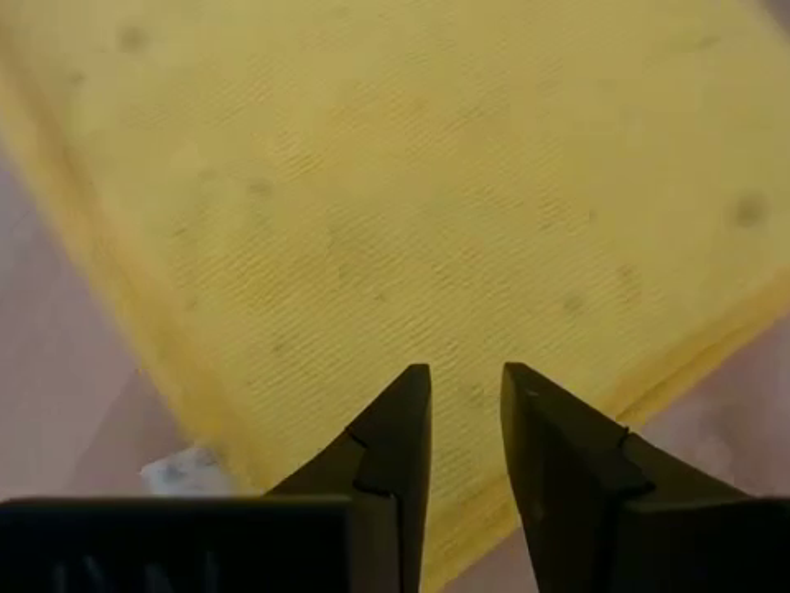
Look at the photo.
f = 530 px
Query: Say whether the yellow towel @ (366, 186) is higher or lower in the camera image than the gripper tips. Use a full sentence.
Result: In the camera image, the yellow towel @ (366, 186) appears higher than the gripper tips.
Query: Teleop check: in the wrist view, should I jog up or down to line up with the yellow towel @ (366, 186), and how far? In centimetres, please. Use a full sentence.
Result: In the tool frame, the up-or-down offset from the tool line to the yellow towel is 3.4 cm up.
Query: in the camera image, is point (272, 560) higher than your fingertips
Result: No.
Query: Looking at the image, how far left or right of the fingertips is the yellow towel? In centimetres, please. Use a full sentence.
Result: Seen from the wrist camera, the yellow towel is offset from the fingertips by 2.3 cm left.
